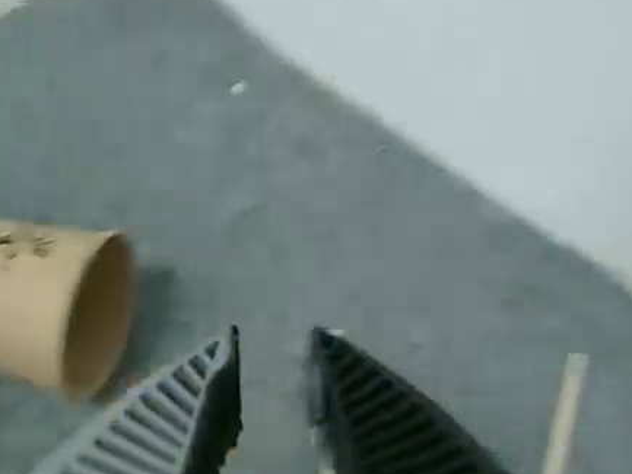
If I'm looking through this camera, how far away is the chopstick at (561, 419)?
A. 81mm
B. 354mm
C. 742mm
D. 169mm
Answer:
B.
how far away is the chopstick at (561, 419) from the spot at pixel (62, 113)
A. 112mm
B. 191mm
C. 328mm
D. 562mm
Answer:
C.
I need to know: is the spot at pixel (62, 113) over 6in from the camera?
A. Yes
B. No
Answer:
A.
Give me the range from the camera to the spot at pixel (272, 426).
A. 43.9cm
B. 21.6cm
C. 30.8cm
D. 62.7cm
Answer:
C.
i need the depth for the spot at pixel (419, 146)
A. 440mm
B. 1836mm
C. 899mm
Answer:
A.
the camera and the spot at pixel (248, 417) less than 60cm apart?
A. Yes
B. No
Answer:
A.
